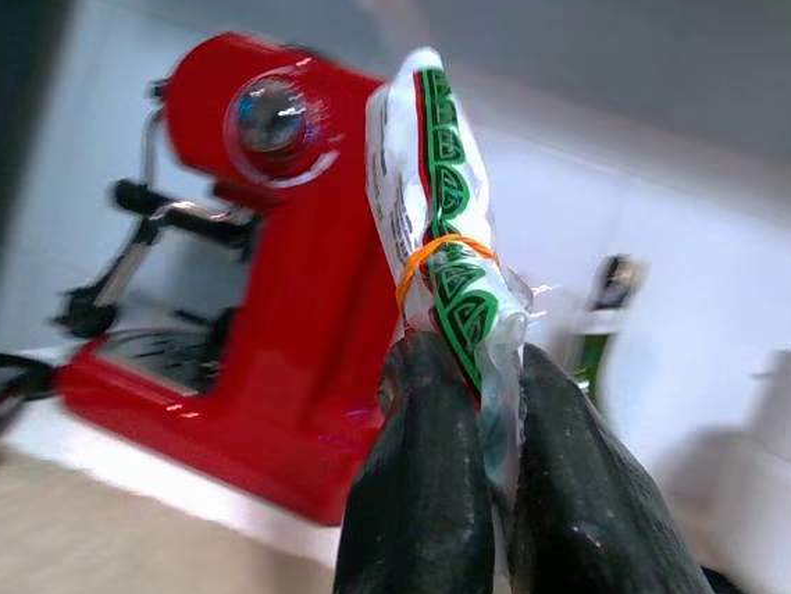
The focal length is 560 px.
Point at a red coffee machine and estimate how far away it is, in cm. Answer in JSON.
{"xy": [257, 397], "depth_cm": 35.9}
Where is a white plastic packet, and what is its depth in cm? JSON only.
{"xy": [427, 181], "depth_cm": 12.1}
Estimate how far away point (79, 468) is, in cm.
31.6
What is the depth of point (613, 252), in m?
0.536
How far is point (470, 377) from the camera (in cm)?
7.5
